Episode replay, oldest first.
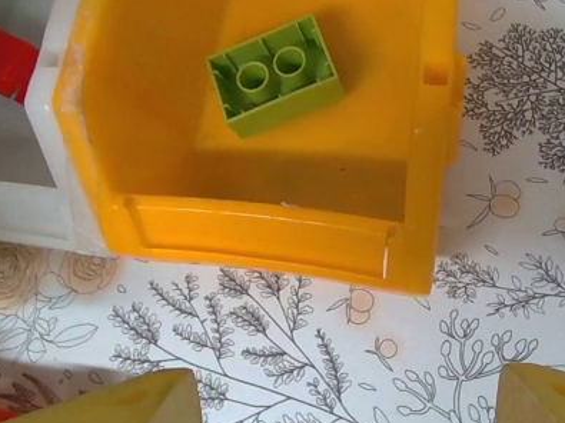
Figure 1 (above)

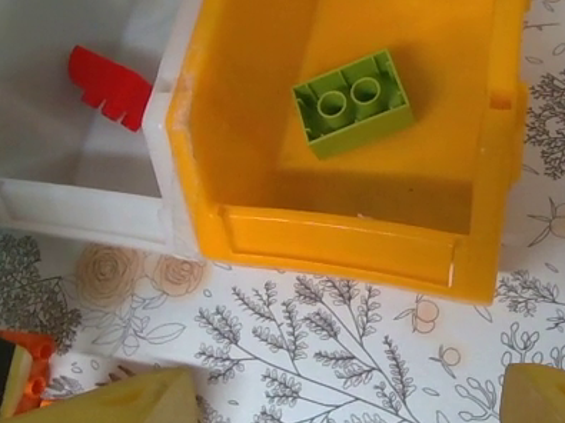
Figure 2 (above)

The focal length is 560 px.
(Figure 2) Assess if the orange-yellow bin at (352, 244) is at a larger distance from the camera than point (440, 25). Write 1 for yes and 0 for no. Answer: 0
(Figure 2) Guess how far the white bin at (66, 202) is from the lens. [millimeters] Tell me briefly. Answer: 262 mm, roughly.
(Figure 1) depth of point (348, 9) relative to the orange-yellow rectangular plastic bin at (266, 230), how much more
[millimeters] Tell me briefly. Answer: Something like 54 mm.
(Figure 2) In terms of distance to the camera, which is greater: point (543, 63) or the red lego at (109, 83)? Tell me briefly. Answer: My answer is the red lego at (109, 83).
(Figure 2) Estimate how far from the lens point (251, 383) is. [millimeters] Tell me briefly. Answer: I'd say 250 mm.
